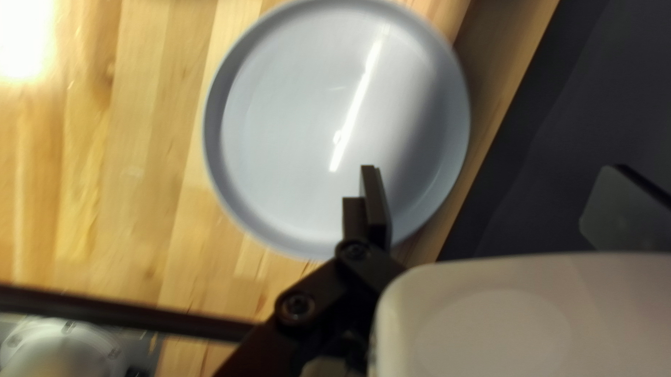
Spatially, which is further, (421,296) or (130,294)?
(130,294)

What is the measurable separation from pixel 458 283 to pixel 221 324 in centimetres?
40.5

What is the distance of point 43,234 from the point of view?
353 mm

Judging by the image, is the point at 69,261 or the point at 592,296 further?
the point at 69,261

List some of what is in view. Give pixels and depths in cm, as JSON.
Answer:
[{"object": "dark curtain", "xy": [559, 90], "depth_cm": 37.3}]

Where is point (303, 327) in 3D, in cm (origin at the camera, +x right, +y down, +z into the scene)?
(-0.7, 3.4, 8.9)

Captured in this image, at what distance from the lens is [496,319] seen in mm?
66

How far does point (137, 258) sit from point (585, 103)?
464 millimetres

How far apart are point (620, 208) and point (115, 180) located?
0.370m

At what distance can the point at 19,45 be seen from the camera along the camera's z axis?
292mm

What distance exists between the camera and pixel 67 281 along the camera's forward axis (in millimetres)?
376

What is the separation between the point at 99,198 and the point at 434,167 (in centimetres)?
32.5

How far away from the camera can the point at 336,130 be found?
0.354 meters

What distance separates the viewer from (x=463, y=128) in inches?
13.86

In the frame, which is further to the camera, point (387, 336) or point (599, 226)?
point (599, 226)

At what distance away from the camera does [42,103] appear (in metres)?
0.310

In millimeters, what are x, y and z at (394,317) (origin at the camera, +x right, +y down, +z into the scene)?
(12, 24, 69)

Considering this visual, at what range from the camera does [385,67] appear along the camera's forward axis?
1.104 feet
